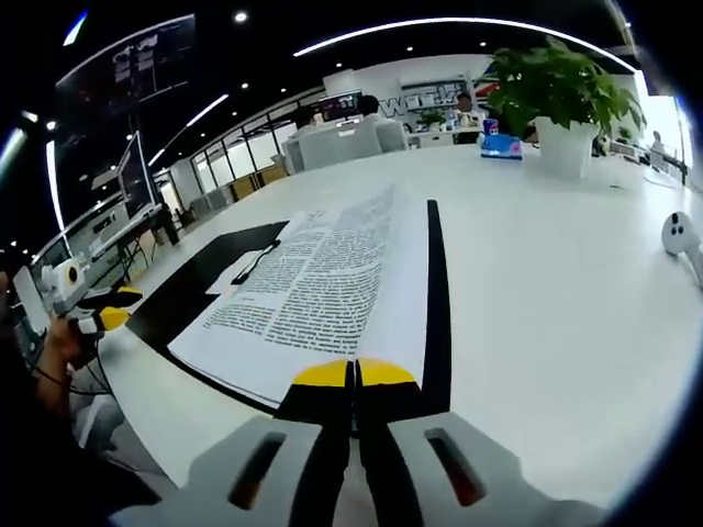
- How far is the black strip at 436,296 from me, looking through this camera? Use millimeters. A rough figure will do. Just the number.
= 162
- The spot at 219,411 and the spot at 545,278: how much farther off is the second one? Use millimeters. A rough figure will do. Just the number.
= 25
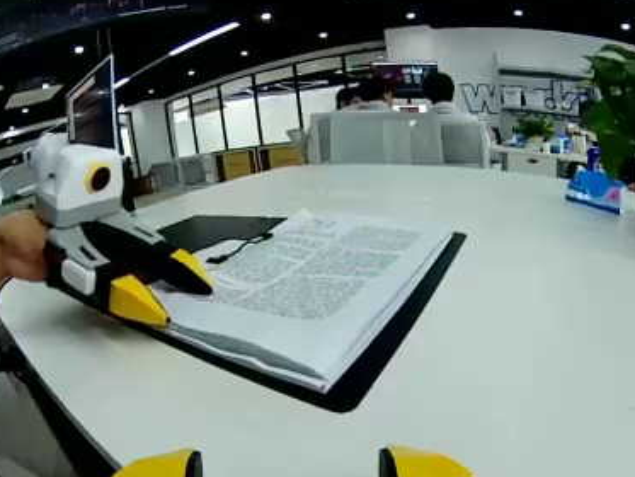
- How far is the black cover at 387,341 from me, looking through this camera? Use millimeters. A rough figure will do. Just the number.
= 216
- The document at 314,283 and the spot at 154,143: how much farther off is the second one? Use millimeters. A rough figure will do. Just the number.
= 5429
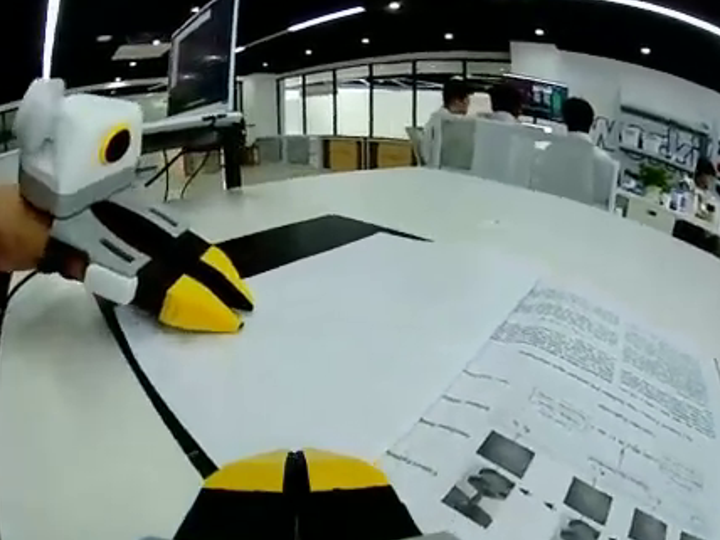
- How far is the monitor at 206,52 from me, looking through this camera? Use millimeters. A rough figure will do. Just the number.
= 517
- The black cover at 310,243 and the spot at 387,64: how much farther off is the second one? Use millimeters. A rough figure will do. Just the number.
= 4861
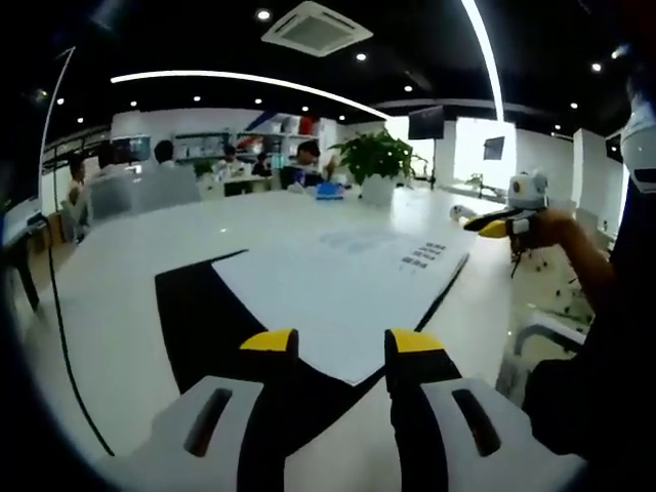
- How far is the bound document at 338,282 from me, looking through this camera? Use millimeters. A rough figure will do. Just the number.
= 285
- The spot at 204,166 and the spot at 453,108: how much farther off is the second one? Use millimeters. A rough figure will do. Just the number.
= 1572
